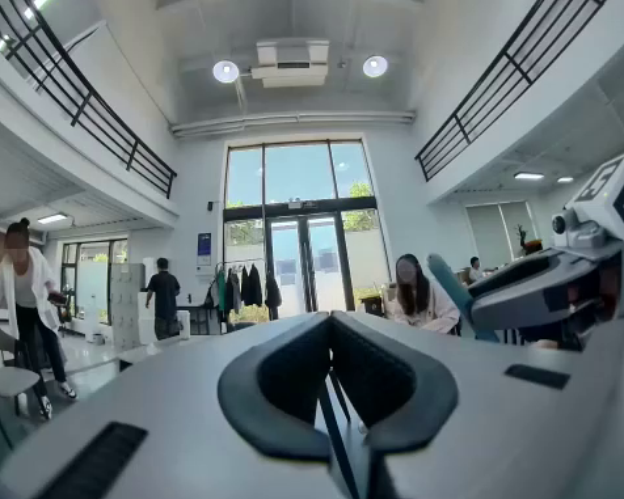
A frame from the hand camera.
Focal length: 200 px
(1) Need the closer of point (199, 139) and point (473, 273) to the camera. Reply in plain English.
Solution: That's point (473, 273).
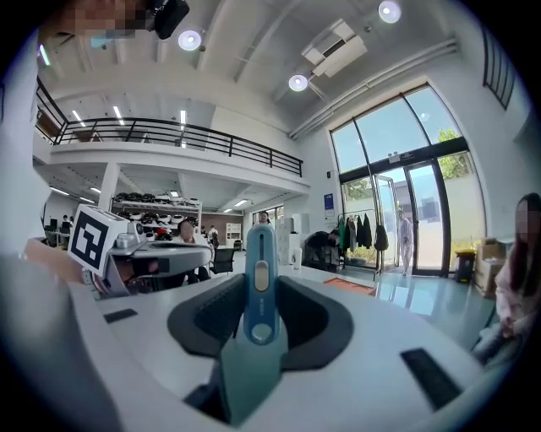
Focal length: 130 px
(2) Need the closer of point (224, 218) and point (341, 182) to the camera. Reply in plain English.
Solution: That's point (341, 182).
